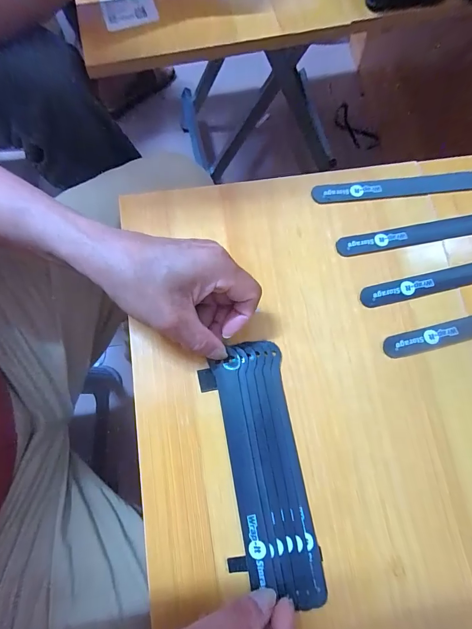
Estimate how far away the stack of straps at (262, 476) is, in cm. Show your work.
Edges: (244, 342), (298, 611)
True span ≈ 21.9 cm
Apparent span = √((298 - 244)² + (611 - 342)²) = 274 px
Focal length ≈ 330 px
Depth = focal length × true span / apparent span = 330 × 21.9 / 274 = 26.4 cm
